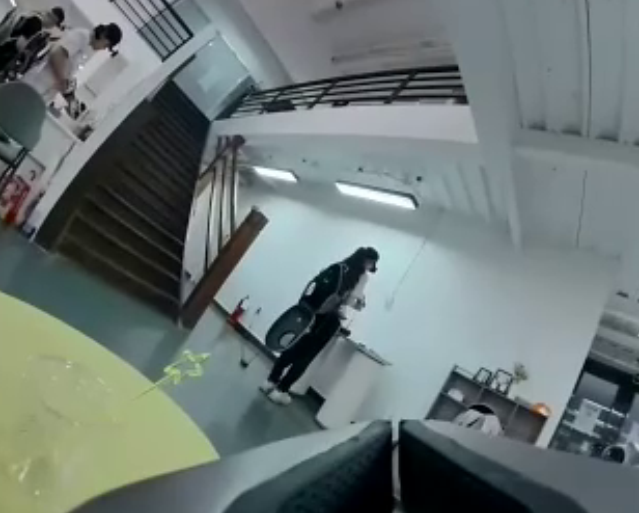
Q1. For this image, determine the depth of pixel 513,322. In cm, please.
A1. Approximately 234.5 centimetres

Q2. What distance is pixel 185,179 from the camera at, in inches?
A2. Approximately 167.1 inches

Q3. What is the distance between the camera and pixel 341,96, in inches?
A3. Approximately 165.0 inches

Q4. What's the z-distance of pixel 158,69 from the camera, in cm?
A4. Approximately 220.0 centimetres

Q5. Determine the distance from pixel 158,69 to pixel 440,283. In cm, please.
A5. Approximately 309.4 centimetres

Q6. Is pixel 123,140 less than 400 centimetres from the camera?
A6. Yes

